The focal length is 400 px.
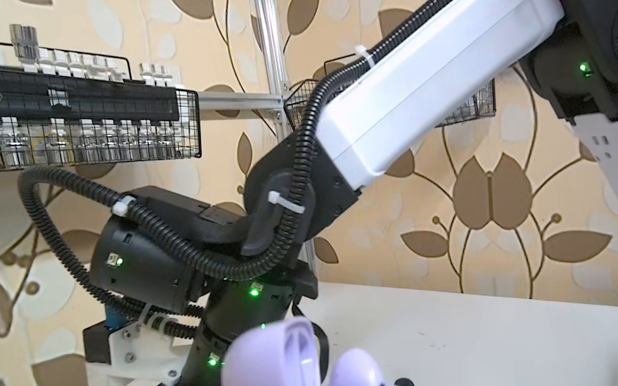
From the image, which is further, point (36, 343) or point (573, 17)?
point (36, 343)

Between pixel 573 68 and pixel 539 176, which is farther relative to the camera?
pixel 539 176

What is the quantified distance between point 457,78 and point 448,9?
4.1 centimetres

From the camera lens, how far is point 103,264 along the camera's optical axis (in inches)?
10.43

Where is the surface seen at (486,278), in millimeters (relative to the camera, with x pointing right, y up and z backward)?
(366, -164, -759)

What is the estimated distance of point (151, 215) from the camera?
26.2 centimetres

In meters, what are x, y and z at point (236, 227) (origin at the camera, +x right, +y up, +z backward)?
(-0.044, -0.022, -0.260)

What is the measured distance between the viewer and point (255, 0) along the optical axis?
0.974 meters

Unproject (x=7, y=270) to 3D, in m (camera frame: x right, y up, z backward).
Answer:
(-0.393, -0.100, -0.575)

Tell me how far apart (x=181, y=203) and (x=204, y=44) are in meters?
0.653

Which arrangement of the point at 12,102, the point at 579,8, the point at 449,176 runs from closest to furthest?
1. the point at 579,8
2. the point at 12,102
3. the point at 449,176

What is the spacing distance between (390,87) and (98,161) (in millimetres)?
400

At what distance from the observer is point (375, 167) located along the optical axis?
0.257 metres

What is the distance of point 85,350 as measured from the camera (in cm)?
33.0

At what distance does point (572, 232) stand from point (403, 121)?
1.902 ft

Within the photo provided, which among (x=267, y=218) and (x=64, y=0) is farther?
(x=64, y=0)

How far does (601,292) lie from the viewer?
24.84 inches

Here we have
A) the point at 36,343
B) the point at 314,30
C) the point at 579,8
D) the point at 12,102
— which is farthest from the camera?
the point at 314,30

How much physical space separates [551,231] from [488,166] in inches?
6.31

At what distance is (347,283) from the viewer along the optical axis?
98.2 cm

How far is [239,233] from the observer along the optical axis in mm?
258

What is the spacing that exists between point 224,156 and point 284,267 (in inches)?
24.69

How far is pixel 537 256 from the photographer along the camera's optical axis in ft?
2.270
